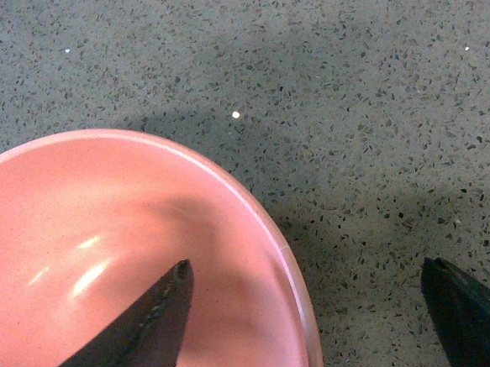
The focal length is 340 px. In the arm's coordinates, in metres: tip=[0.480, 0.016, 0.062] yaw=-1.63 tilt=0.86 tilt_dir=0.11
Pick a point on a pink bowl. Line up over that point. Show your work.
Pink bowl: at (105, 207)
Where the gripper would land: (295, 267)
Gap right in the picture ≈ -0.074 m
Gap up in the picture ≈ 0.024 m
Picture right, in the arm's axes = (cos(yaw), sin(yaw)) = (cos(-1.63), sin(-1.63)) = (-0.059, -0.998)
Picture up, in the arm's axes = (-sin(yaw), cos(yaw)) = (0.998, -0.059)
Move = gap right * picture right + gap up * picture up = -0.074 * (-0.059, -0.998) + 0.024 * (0.998, -0.059) = (0.028, 0.072) m
Goal = tip + move = (0.480, 0.016) + (0.028, 0.072) = (0.508, 0.088) m
Length of the move = sqrt(0.028^2 + 0.072^2) = 0.077 m
Lined up before the move (within 0.02 m)? 0.077 >= 0.02, so no
